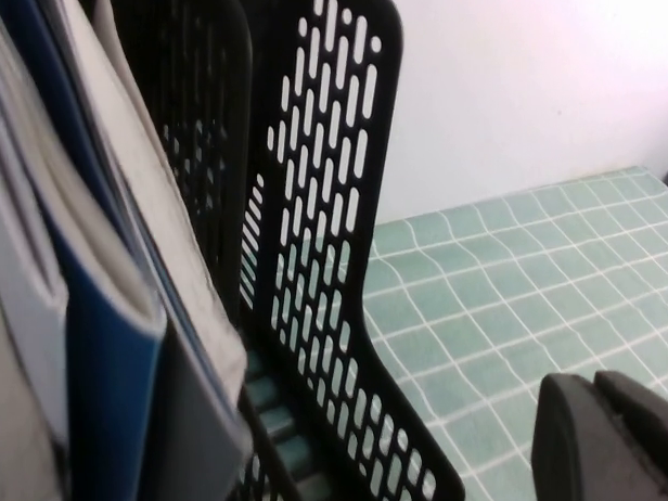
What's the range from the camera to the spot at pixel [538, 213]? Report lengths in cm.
83.1 centimeters, roughly.
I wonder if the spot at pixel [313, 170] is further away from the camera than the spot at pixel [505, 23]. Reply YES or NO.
NO
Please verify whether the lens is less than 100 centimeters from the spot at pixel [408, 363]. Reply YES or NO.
YES
